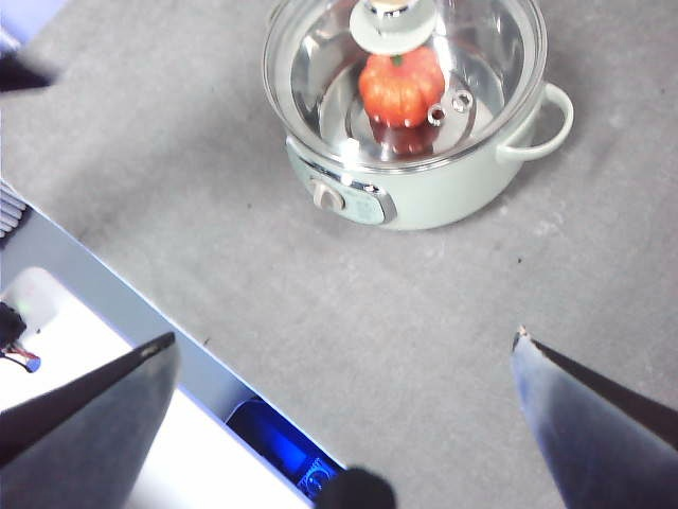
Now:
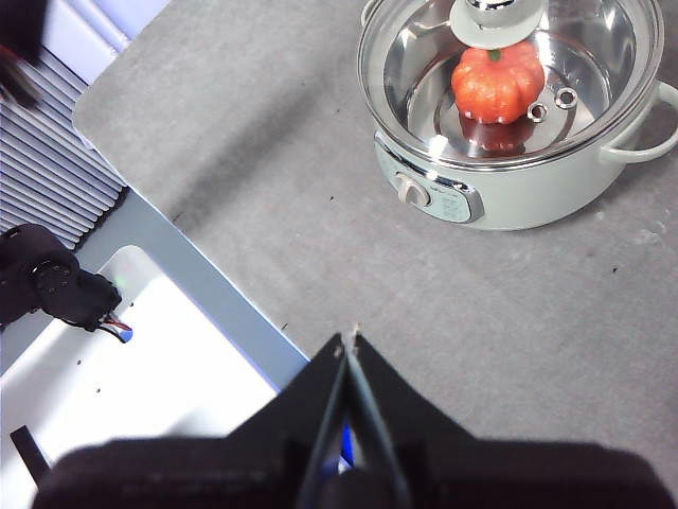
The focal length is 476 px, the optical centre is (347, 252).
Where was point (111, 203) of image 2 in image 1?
[14, 222]
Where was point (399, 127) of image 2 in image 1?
[309, 133]
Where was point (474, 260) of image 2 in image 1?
[392, 259]
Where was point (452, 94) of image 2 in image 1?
[361, 99]
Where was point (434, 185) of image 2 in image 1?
[348, 189]
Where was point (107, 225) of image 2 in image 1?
[9, 247]
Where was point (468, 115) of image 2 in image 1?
[377, 119]
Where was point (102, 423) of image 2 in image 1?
hidden
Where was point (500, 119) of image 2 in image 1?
[407, 122]
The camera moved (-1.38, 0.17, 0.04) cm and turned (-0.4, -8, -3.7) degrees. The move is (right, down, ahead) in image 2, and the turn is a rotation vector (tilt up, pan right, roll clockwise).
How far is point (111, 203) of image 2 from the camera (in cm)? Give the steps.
Same point in image 1: (14, 222)
Lens distortion: small
Corrected for the turn = (14, 222) rotated by (0.4, 8, 3.7) degrees = (107, 204)
Disparity in x = 107 - 111 = -4 px, too small to triangulate
Estimated depth ≈ 163.5 cm
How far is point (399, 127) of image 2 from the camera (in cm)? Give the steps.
Same point in image 1: (309, 133)
Lens distortion: small
Corrected for the turn = (309, 133) rotated by (0.4, 8, 3.7) degrees = (383, 129)
Disparity in x = 383 - 399 = -16 px
Pixels from centre = 383 - 347 = 36 px
Depth = (focal length × move right - pixels from centre × move ahead) / disparity = (476 × (-1.38) - 36 × 0.04) / (-16) = (-656.88 - 1.44) / (-16) = -658.32 / (-16) = 41.1 cm
